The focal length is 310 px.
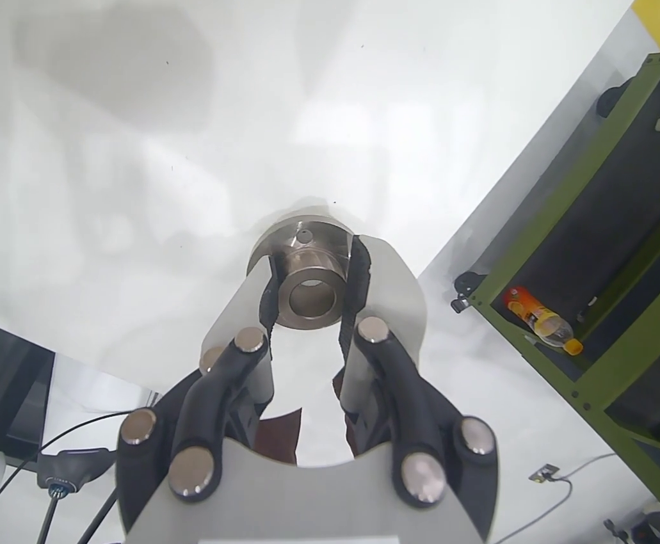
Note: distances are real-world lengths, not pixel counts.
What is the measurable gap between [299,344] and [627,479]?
244.9 cm

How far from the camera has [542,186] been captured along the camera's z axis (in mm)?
795

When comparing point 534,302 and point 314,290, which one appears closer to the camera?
point 314,290

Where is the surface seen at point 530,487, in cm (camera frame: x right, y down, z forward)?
(96.5, 104.0, 145.4)

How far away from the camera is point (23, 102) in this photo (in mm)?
105

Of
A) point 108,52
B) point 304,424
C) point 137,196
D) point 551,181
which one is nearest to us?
point 108,52

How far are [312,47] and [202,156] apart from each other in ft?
0.197

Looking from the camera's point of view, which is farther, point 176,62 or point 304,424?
point 304,424

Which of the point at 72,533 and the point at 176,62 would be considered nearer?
the point at 176,62

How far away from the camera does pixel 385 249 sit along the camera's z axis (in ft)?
0.377

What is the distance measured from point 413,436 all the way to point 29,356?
2.356 feet

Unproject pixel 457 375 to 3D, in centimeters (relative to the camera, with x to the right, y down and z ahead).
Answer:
(43.3, 35.8, 107.0)

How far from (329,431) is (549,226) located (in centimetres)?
92.7

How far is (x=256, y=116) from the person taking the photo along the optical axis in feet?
0.385

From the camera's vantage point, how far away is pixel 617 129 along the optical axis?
0.609 m

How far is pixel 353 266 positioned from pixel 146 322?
11.2 cm

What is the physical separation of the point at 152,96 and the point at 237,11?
4.5cm

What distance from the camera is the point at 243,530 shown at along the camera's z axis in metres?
0.050

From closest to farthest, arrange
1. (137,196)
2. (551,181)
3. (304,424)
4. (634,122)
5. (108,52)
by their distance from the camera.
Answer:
(108,52)
(137,196)
(634,122)
(551,181)
(304,424)

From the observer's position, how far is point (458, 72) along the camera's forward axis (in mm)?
117

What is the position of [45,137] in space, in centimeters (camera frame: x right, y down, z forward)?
(-11.6, -5.4, 11.2)

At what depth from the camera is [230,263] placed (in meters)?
0.144

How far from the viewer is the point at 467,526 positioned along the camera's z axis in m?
0.053
